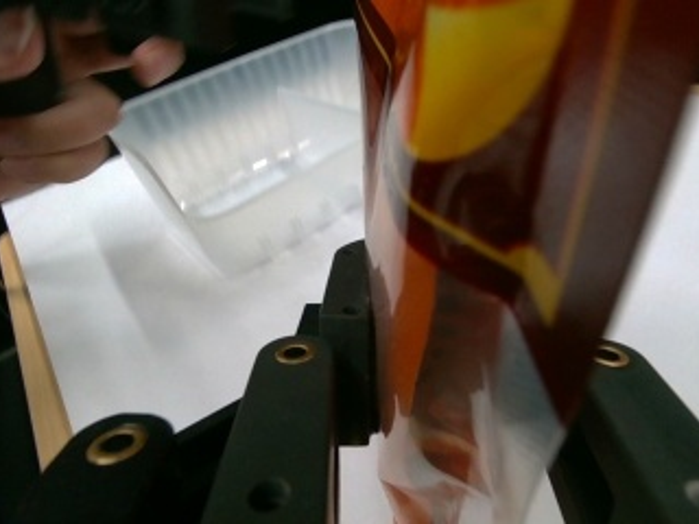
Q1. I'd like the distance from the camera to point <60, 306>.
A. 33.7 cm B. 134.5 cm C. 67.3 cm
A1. A. 33.7 cm

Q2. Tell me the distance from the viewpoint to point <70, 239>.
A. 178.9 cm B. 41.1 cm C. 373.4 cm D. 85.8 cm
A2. B. 41.1 cm

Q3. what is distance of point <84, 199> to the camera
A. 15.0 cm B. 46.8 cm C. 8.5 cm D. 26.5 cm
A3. B. 46.8 cm

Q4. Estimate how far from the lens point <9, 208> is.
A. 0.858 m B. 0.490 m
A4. B. 0.490 m

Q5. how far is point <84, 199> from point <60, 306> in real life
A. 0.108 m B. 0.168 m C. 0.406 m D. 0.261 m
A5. B. 0.168 m

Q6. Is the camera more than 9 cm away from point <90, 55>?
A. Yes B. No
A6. A. Yes

